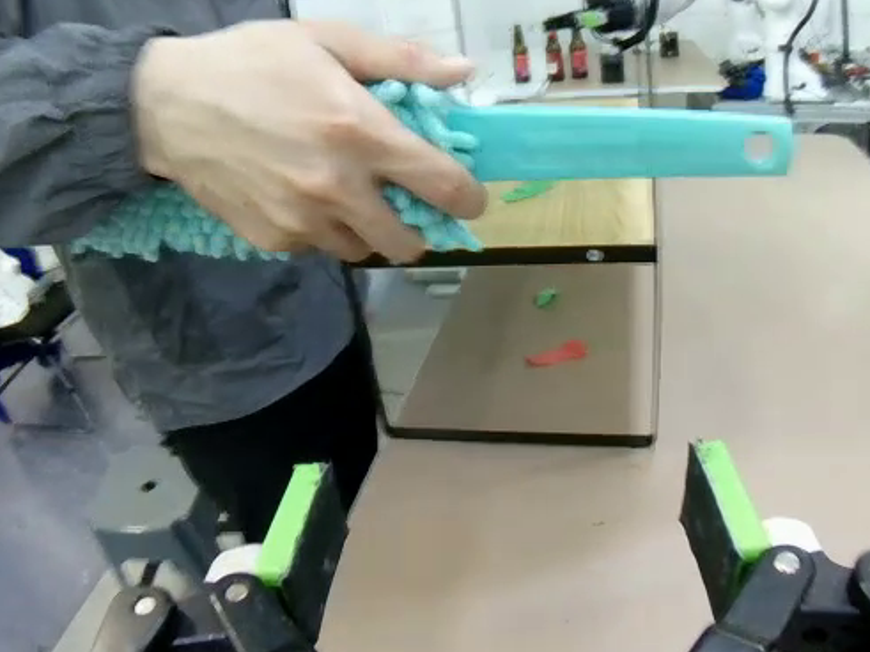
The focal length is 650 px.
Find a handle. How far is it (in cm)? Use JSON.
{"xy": [528, 142], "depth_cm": 25.7}
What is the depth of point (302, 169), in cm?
22.4
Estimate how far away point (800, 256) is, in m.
0.654
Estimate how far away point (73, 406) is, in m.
2.016
